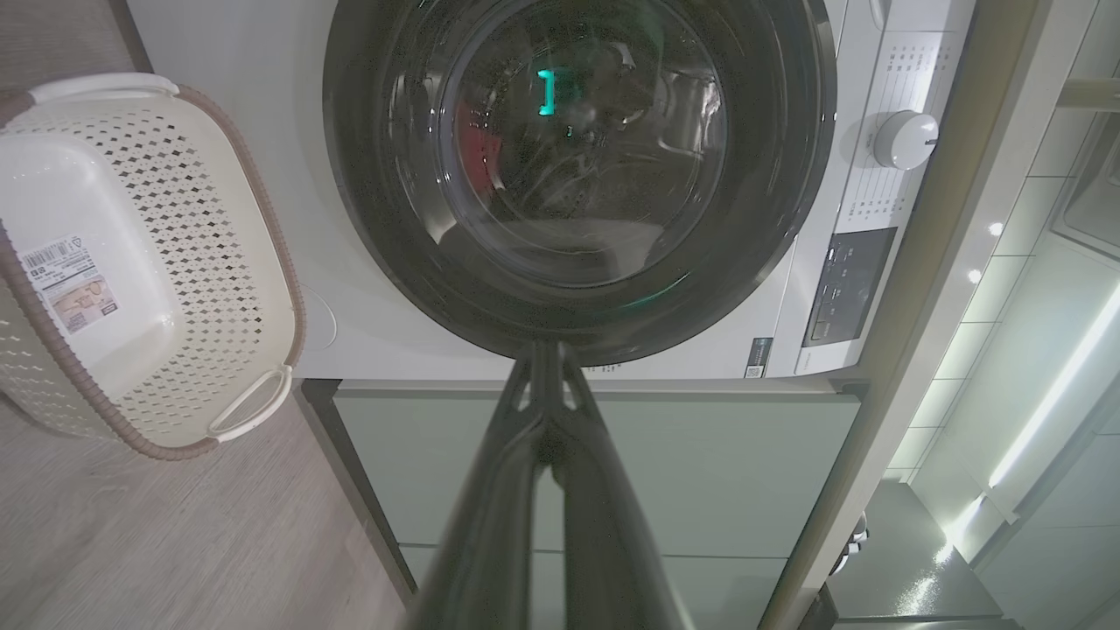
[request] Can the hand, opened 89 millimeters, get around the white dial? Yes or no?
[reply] yes
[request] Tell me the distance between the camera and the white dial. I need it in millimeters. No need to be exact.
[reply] 415
